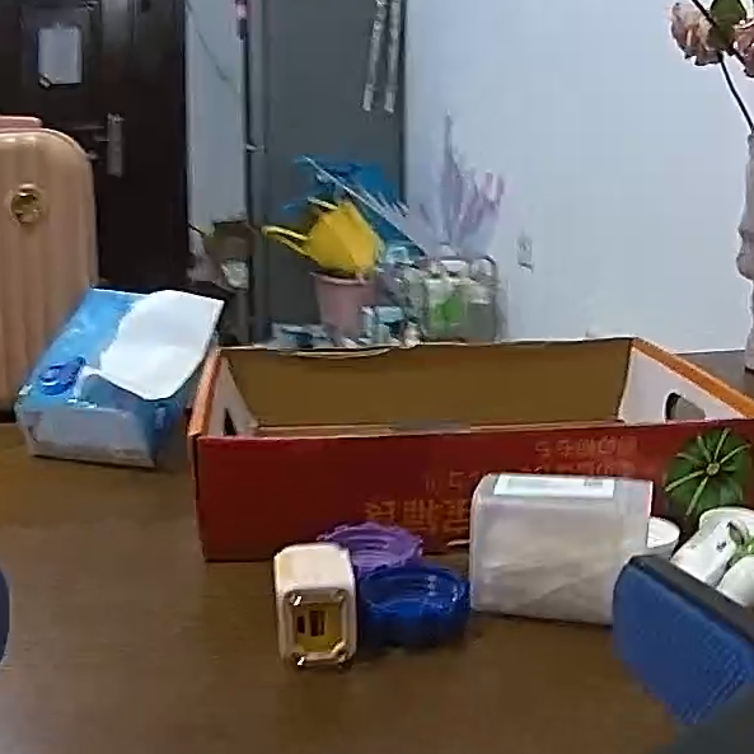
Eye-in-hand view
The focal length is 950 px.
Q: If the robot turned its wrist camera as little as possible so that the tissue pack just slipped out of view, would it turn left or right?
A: right
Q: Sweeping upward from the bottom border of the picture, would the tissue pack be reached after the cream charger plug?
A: yes
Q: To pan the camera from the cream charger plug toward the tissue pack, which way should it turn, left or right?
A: left
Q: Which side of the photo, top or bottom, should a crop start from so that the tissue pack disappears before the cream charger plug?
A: top
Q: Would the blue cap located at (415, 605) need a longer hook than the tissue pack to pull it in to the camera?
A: no
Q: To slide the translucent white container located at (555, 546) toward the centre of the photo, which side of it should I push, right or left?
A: right
